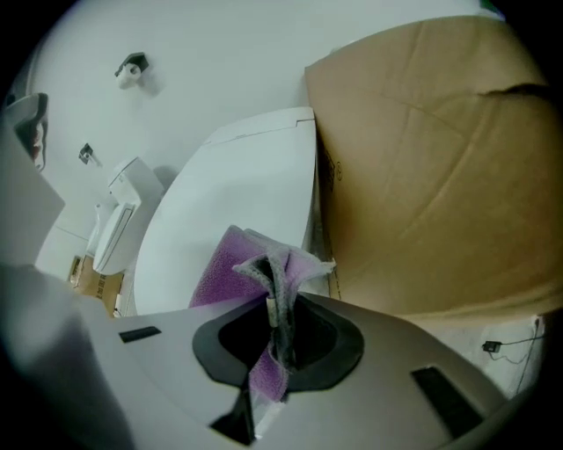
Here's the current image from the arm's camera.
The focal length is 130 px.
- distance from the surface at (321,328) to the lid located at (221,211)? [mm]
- About 201 millimetres.
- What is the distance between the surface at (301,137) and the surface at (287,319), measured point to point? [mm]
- approx 320 millimetres
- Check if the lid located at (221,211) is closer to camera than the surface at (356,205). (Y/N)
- N
